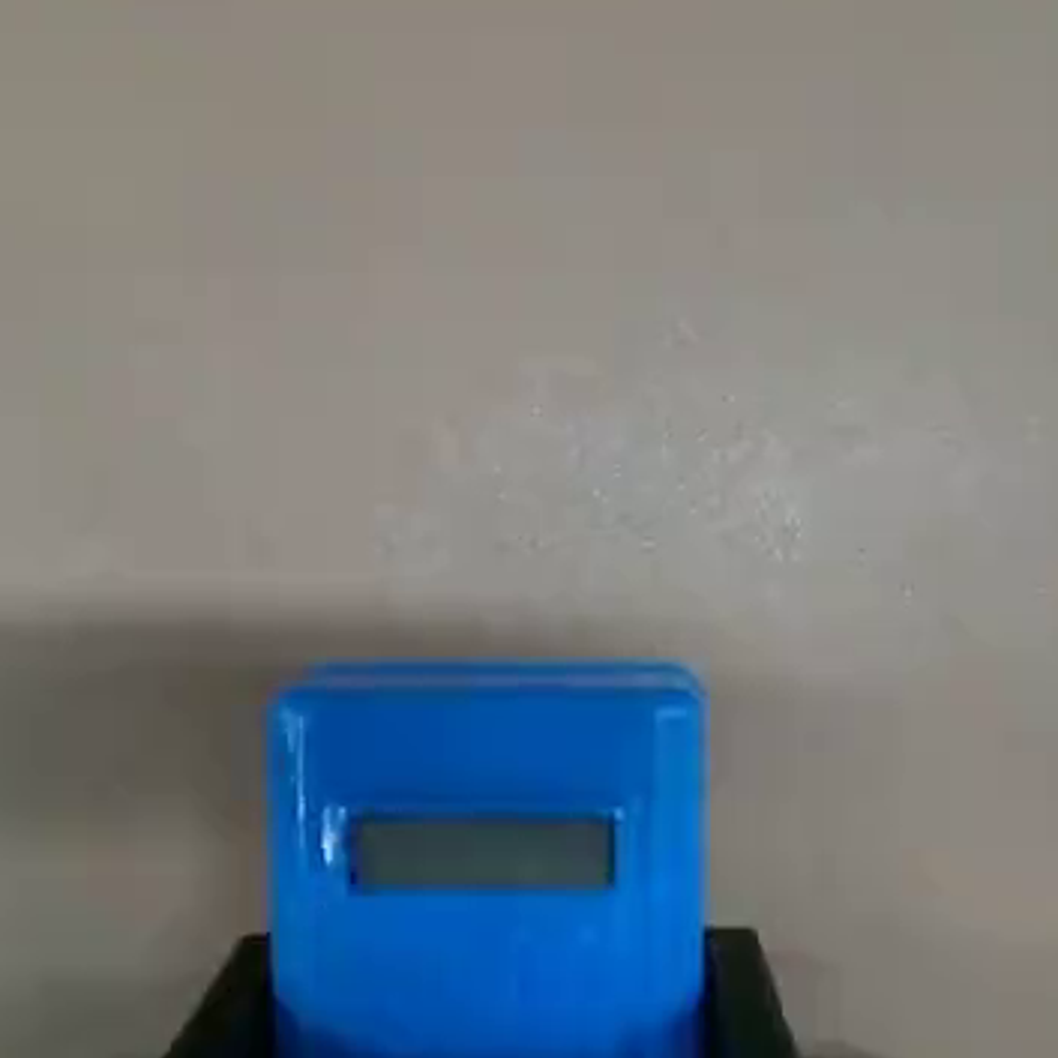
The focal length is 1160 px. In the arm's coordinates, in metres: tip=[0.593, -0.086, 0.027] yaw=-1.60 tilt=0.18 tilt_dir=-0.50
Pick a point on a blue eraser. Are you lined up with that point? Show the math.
Blue eraser: at (490, 894)
Spot straight below the gripper: (506, 972)
Error right in the image ≈ -0.002 m
Error up in the image ≈ 0.016 m
Image right, in the arm's axes = (cos(yaw), sin(yaw)) = (cos(-1.60), sin(-1.60)) = (-0.029, -1.000)
Image up, in the arm's axes = (-sin(yaw), cos(yaw)) = (1.000, -0.029)
Move = error right × image right + error up × image up = -0.002 × (-0.029, -1.000) + 0.016 × (1.000, -0.029) = (0.016, 0.002) m
Goal = tip + move = (0.593, -0.086) + (0.016, 0.002) = (0.609, -0.084) m
Distance to move = √(0.016² + 0.002²) = 0.016 m
Lined up (within 0.02 m)? 0.016 < 0.02, so yes
